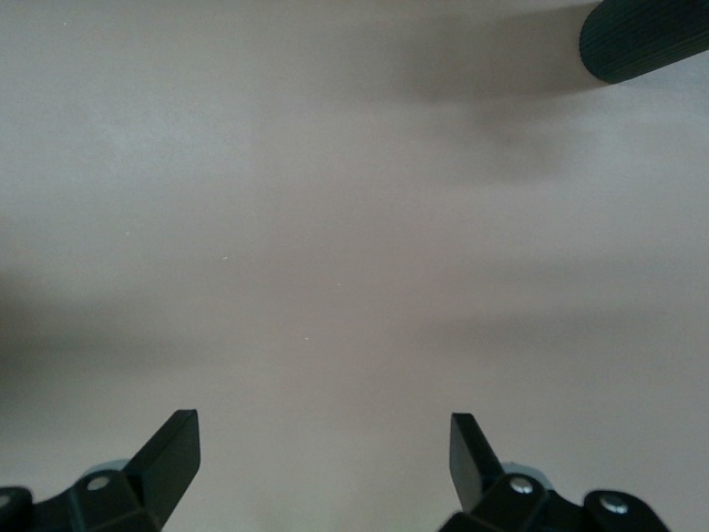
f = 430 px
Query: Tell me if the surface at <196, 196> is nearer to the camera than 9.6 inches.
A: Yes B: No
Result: B
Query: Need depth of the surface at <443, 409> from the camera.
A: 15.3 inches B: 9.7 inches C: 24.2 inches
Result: C
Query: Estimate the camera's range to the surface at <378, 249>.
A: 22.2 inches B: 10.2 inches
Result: A
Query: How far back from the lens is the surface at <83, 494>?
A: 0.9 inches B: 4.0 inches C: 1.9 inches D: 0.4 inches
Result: B
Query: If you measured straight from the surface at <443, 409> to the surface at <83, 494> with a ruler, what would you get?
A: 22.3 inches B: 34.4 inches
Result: A
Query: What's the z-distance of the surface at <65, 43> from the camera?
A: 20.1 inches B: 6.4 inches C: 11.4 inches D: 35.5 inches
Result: A
